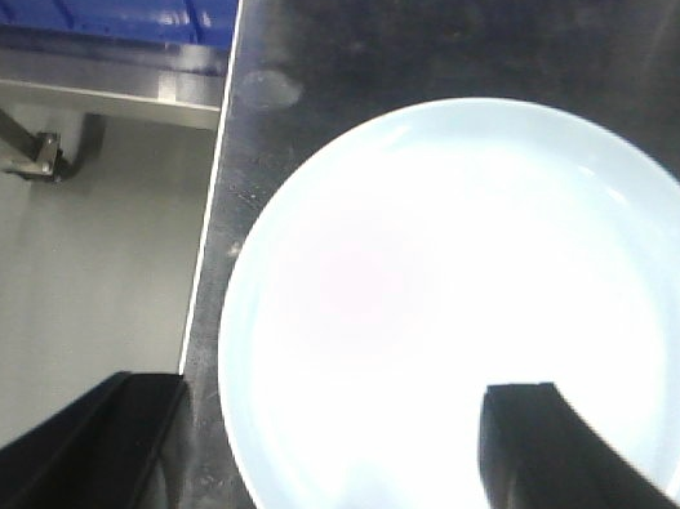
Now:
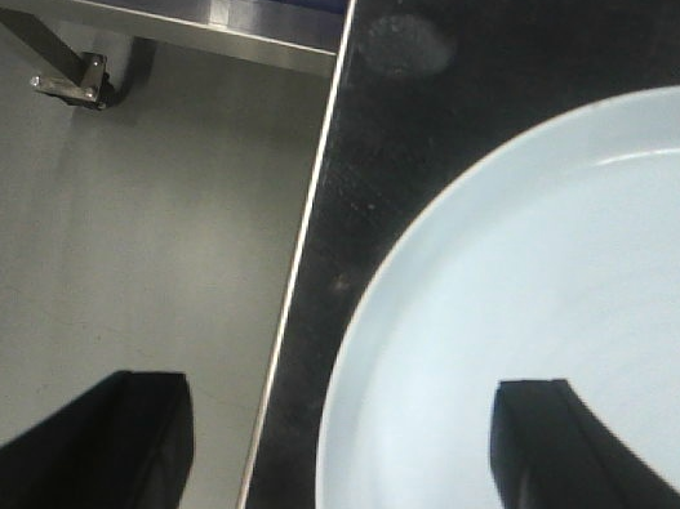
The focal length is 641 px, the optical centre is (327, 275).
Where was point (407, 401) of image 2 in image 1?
[282, 320]
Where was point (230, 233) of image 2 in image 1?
[185, 287]
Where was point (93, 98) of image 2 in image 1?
[49, 172]
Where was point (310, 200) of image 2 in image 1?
[210, 196]
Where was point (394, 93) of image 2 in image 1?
[263, 120]
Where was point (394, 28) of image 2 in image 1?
[260, 79]
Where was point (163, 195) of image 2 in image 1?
[119, 256]
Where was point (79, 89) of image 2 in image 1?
[35, 165]
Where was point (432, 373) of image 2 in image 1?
[298, 300]
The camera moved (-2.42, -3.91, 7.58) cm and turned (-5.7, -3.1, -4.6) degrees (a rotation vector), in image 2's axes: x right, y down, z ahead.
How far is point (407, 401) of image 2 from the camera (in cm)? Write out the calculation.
In image 1: (282, 320)
Lens distortion: small
Without the rotation = (282, 320) rotated by (5.7, 3.1, 4.6) degrees = (316, 254)
Parallax in y = 254 - 401 = -147 px
Pixels from centre = 254 - 275 = -21 px
Depth = (focal length * move down - pixels from centre * move ahead) / parallax = (641 * (-3.91) - (-21) * 7.58) / (-147) = (-2506.31 - (-159.18)) / (-147) = -2347.13 / (-147) = 16.0 cm
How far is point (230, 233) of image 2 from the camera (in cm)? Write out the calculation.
In image 1: (185, 287)
Lens distortion: small
Without the rotation = (185, 287) rotated by (5.7, 3.1, 4.6) degrees = (223, 213)
Parallax in y = 213 - 233 = -20 px
Pixels from centre = 213 - 275 = -62 px
Depth = (focal length * move down - pixels from centre * move ahead) / parallax = (641 * (-3.91) - (-62) * 7.58) / (-20) = (-2506.31 - (-469.96)) / (-20) = -2036.35 / (-20) = 101.8 cm
